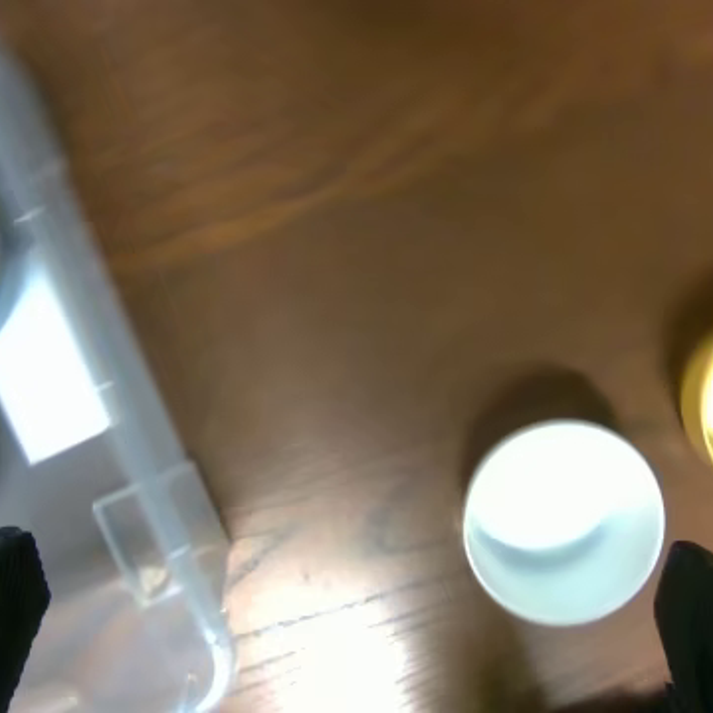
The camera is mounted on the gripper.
Which vertical rule-of-thirds line is the white cup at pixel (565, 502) nearer to: right or left?
Answer: Right.
Would a gripper entering from the left border of the photo reach the white cup sooner than one entering from the right border?
Answer: No.
